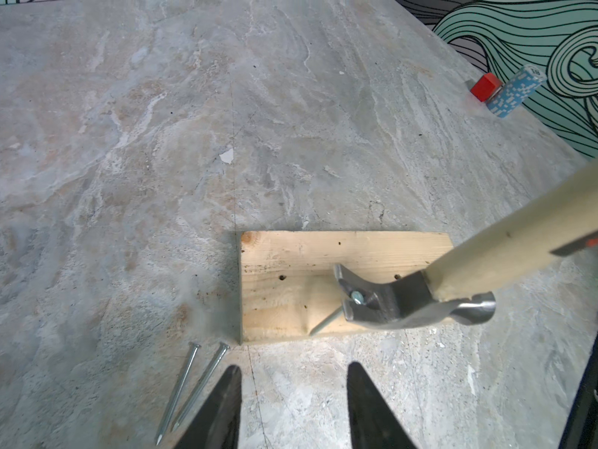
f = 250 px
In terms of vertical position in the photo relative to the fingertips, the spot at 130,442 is further down.
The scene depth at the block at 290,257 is 203 millimetres.
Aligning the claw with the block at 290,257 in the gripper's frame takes 3 millimetres left and 22 millimetres down.
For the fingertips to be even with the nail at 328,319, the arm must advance 74 millimetres.
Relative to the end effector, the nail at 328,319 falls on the right.
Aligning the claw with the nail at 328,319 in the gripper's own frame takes 25 millimetres right and 50 millimetres down.
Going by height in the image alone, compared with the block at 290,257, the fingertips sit lower.
